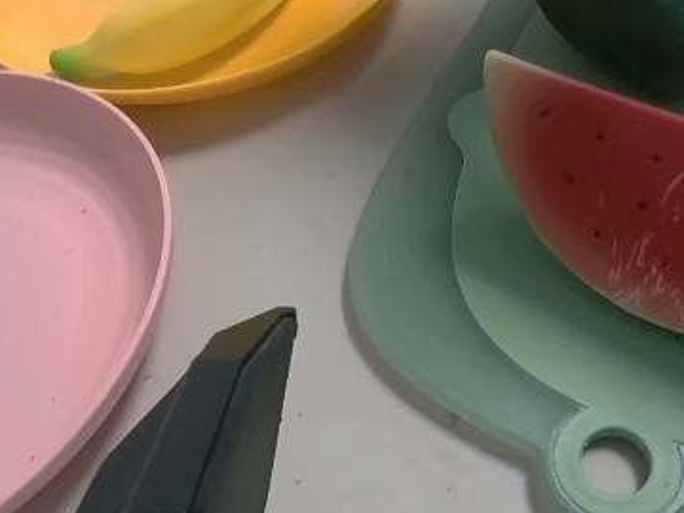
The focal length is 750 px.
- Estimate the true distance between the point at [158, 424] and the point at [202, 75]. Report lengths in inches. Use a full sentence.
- Taking depth into account, the point at [158, 424] and the point at [202, 75] are 9.9 in apart.
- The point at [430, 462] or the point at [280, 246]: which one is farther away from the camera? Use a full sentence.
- Checking the point at [430, 462] against the point at [280, 246], the farther from the camera turns out to be the point at [280, 246].
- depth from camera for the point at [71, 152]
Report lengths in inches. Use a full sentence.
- The camera's distance to the point at [71, 152] comes out to 11.9 in.
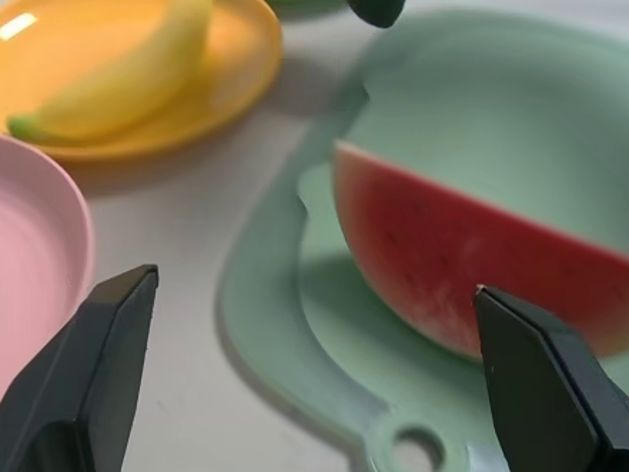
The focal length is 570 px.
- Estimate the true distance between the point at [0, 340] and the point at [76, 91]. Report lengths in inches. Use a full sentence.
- Taking depth into account, the point at [0, 340] and the point at [76, 91] are 5.5 in apart.
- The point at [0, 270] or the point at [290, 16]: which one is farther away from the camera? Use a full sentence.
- Checking the point at [0, 270] against the point at [290, 16], the farther from the camera turns out to be the point at [290, 16].
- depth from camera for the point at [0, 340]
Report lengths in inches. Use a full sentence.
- The camera's distance to the point at [0, 340] comes out to 9.0 in.
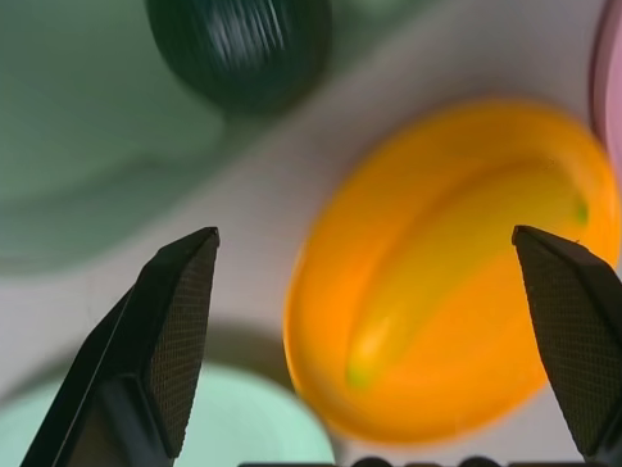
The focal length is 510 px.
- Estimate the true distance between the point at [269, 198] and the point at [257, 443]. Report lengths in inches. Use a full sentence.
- Taking depth into account, the point at [269, 198] and the point at [257, 443] are 5.3 in apart.
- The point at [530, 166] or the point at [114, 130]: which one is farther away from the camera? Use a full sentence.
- Checking the point at [530, 166] against the point at [114, 130], the farther from the camera turns out to be the point at [530, 166].
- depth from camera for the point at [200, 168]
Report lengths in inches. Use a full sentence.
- The camera's distance to the point at [200, 168] comes out to 8.5 in.
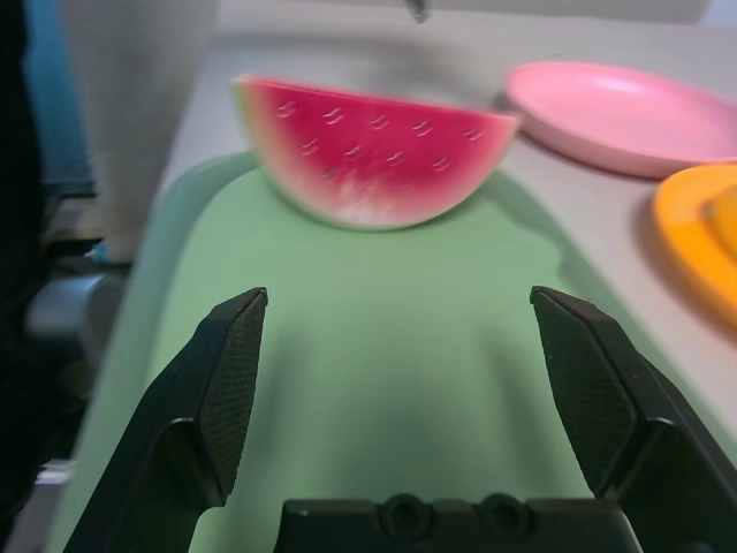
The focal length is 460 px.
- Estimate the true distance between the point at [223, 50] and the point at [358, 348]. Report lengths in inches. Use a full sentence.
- Taking depth into account, the point at [223, 50] and the point at [358, 348] are 13.9 in apart.
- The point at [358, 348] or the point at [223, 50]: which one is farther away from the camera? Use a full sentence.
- Checking the point at [358, 348] against the point at [223, 50], the farther from the camera turns out to be the point at [223, 50].
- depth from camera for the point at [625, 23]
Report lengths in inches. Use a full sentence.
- The camera's distance to the point at [625, 23] comes out to 27.5 in.
